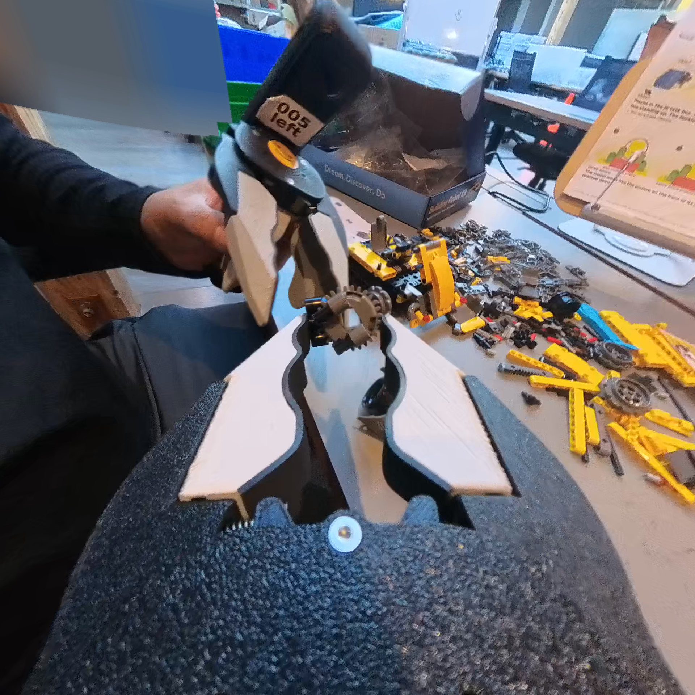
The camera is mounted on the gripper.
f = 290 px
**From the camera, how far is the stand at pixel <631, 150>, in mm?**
454mm.

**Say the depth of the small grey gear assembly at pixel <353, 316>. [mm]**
138mm.

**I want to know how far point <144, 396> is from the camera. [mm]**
313mm.

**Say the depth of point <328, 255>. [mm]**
204mm.

